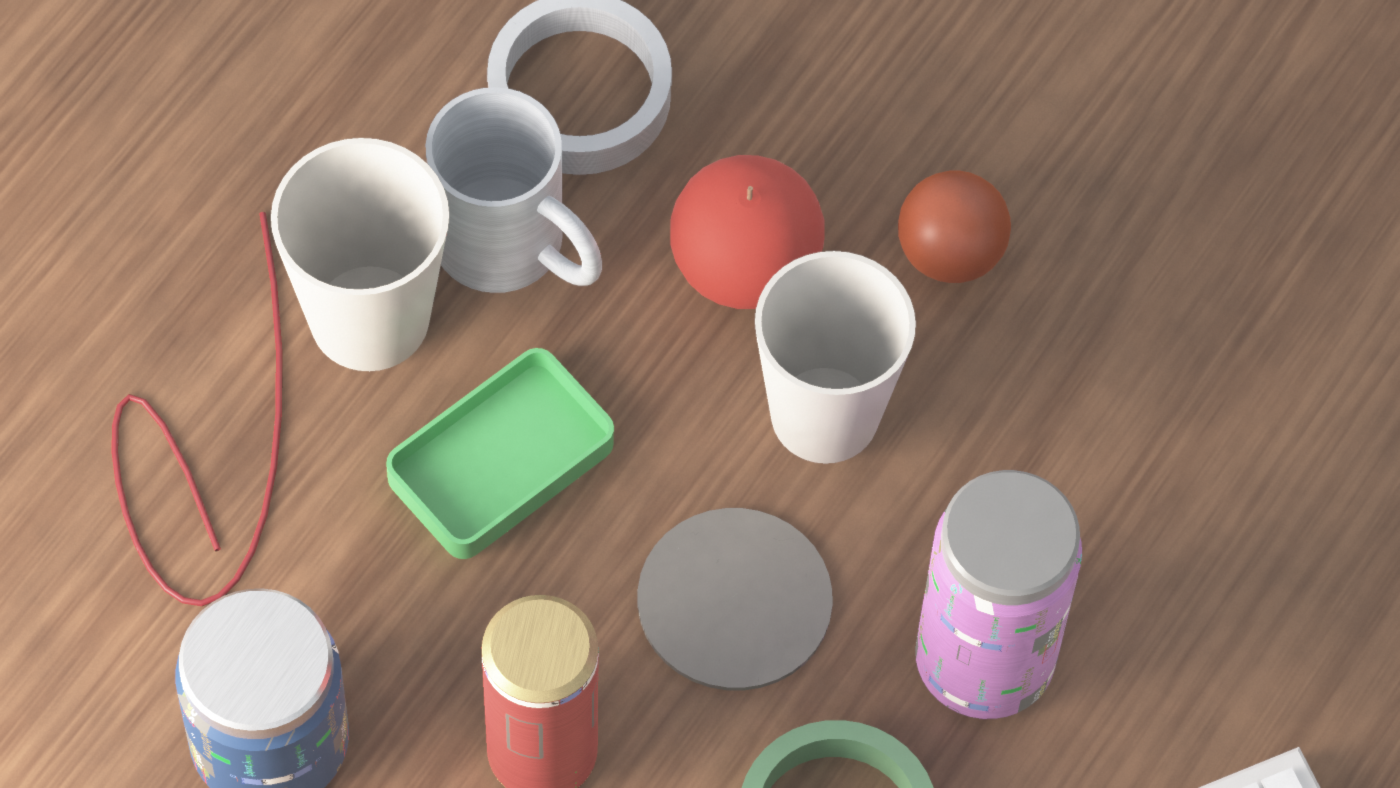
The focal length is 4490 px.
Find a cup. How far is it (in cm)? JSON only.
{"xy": [363, 242], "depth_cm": 225.0}
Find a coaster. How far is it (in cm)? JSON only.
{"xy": [734, 599], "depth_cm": 219.4}
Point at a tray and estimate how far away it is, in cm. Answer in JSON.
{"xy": [500, 453], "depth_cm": 222.6}
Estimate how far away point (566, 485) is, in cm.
222.1
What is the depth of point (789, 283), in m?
2.172
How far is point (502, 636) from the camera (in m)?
2.042
